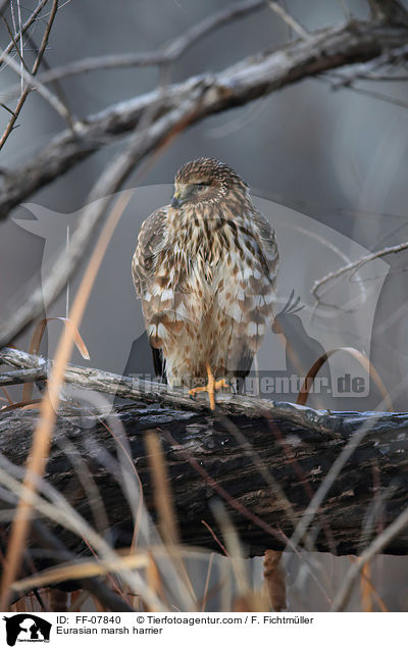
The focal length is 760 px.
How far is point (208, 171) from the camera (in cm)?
117.6
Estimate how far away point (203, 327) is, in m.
1.158
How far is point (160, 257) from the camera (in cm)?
116.8
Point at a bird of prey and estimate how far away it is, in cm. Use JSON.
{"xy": [205, 279], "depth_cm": 114.2}
